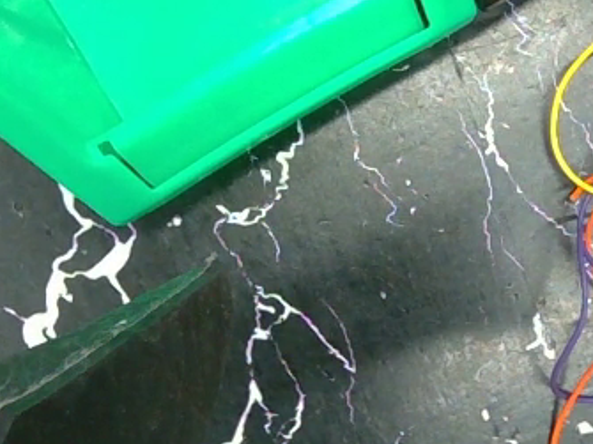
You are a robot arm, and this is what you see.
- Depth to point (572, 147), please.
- By my estimate, point (572, 147) is 24.2 centimeters from the camera.
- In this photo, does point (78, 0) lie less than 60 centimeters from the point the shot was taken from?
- Yes.
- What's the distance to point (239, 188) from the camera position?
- The range from the camera to point (239, 188) is 25.7 centimeters.
